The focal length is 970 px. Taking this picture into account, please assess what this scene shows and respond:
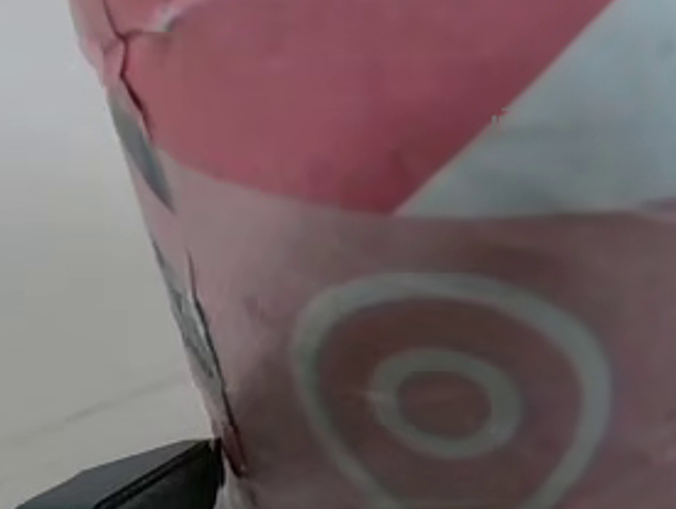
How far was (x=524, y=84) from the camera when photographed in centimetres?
5.6

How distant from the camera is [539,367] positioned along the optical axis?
66mm

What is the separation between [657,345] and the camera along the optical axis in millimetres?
65

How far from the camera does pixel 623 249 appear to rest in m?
0.061

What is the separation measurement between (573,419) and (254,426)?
0.026 m

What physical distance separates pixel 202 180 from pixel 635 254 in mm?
29

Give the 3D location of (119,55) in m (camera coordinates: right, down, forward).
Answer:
(-0.014, -0.013, 0.068)

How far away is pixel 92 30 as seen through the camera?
0.070 meters

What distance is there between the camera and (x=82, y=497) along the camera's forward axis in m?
0.082

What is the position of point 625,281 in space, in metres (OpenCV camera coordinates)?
(0.019, 0.002, 0.062)

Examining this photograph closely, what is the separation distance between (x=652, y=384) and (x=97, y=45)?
4.5 centimetres

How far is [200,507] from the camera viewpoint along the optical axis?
0.096 meters

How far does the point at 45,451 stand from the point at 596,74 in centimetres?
8.0

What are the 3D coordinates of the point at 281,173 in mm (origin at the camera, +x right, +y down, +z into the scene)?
(-3, -5, 64)

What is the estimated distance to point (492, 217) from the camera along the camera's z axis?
6.1 cm

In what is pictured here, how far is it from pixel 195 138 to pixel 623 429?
0.036 metres

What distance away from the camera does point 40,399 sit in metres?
0.120
